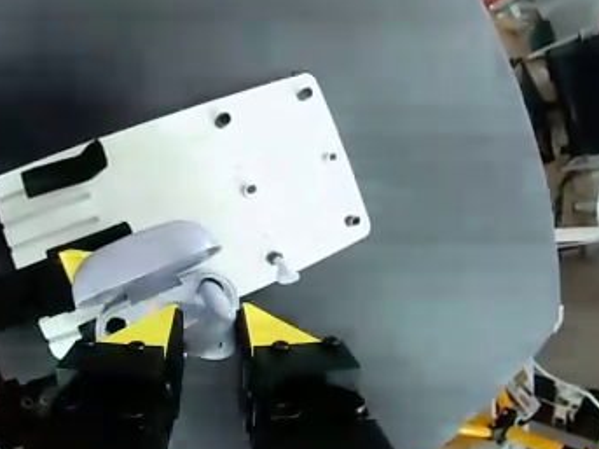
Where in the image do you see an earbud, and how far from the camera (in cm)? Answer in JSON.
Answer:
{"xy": [210, 296], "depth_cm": 11.2}

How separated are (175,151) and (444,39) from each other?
1.201 feet

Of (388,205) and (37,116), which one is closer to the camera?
(37,116)

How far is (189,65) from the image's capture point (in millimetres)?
283

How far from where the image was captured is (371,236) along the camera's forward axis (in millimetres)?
354

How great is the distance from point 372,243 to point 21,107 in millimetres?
339

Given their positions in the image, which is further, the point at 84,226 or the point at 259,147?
the point at 259,147

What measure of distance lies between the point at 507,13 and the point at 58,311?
7.669 feet

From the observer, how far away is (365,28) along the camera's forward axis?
0.357 metres

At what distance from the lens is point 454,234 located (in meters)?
0.403

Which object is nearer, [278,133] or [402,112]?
[278,133]

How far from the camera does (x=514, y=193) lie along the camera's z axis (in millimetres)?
458

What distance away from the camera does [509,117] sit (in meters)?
0.460

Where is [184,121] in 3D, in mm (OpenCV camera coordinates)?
(-91, -82, 277)

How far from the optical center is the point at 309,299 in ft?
1.080

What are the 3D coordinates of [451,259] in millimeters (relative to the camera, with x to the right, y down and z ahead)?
(176, 44, 402)

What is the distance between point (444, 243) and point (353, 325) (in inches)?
5.53

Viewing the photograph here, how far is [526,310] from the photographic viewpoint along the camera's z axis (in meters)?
0.480
